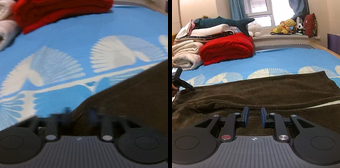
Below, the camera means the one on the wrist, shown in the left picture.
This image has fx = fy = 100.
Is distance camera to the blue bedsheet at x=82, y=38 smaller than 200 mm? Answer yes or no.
no

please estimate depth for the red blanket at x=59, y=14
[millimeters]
about 408 mm

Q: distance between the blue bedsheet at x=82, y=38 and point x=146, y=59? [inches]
about 8.4 in

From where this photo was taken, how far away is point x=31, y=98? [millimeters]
about 198 mm

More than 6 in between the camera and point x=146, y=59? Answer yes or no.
yes

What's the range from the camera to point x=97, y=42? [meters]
about 0.285 m

